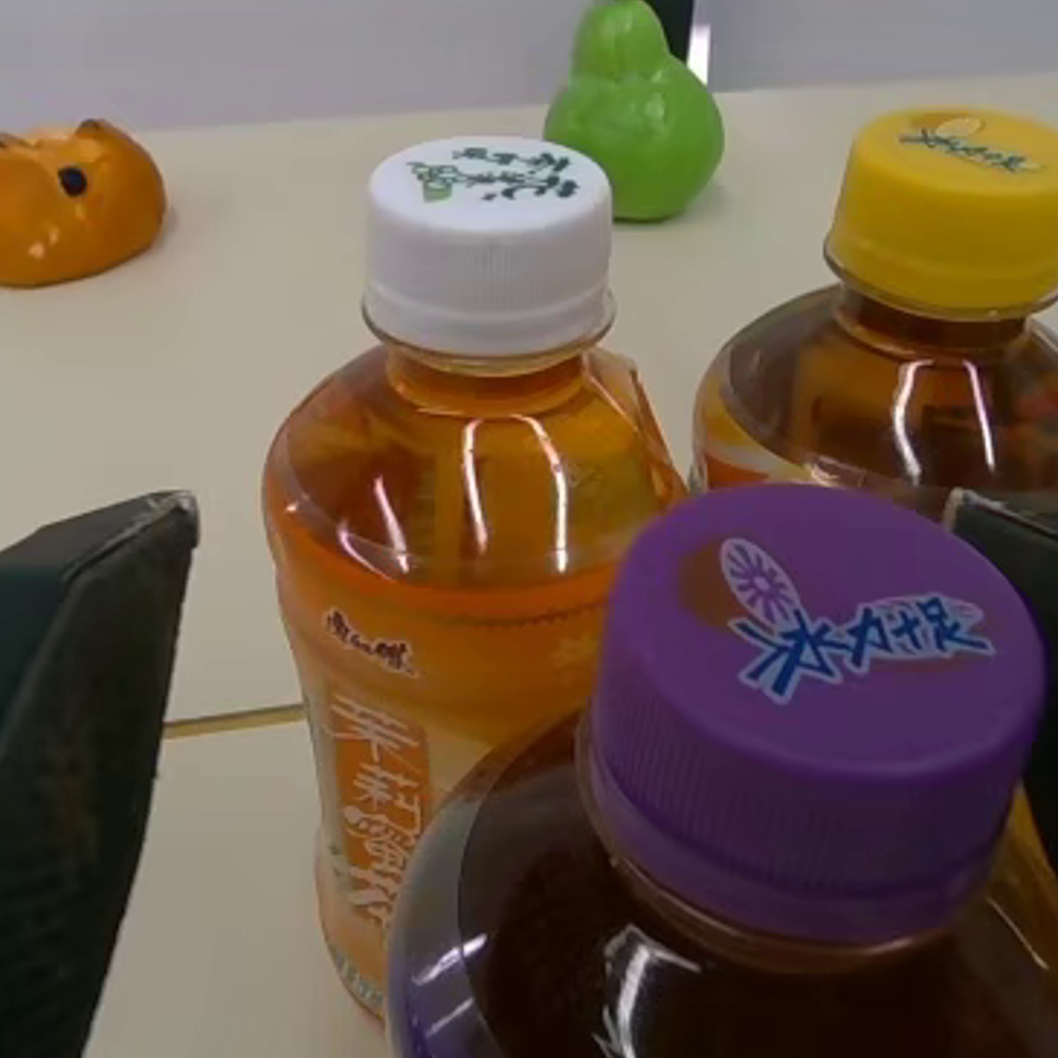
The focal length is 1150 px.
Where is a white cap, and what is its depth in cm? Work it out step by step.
Position in the image: (485, 227)
Endpoints: (369, 246), (610, 246)
Span in pixels = 610 - 369 = 241 px
Real span ~ 2.8 cm
Depth = focal length * real span / span in pixels = 1150 * 2.8 / 241 = 13.4 cm
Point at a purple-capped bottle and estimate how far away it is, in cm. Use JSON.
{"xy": [743, 888], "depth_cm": 6.9}
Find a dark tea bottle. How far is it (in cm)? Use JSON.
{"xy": [911, 381], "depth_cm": 15.3}
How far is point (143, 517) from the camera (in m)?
0.088
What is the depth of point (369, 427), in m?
0.143
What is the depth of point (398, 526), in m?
0.137
